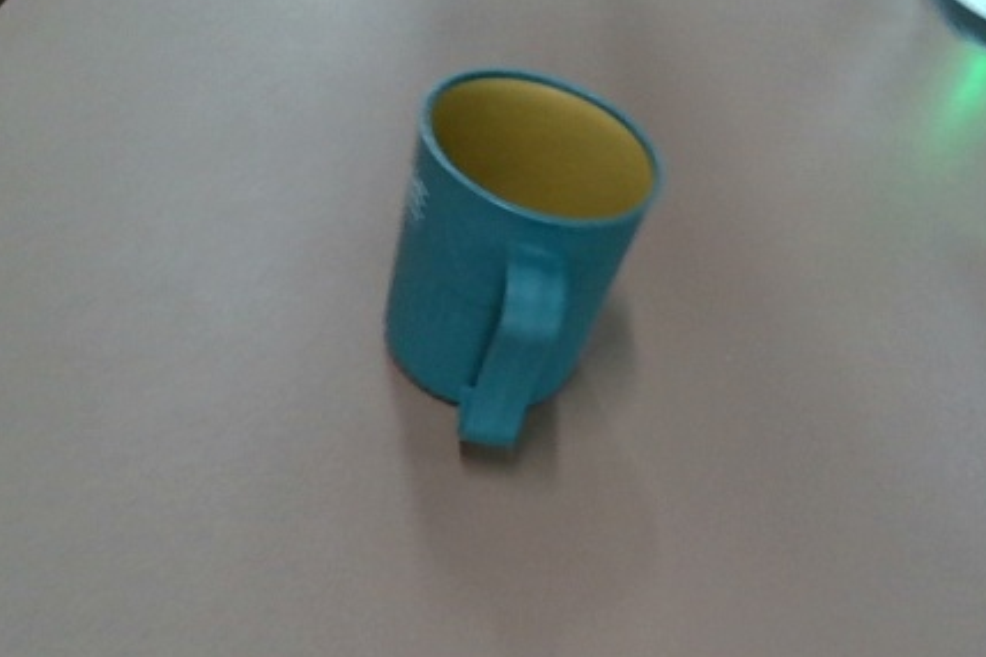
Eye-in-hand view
Input: How much does the cup measure along its longest side, in inches? Just the number.
Output: 4.7
Input: Set the gripper width for the cup: how wide is it, in inches? Just the number.
Output: 2.8
Input: What's the range from the camera to the cup, in inches? Just the number.
Output: 10.5
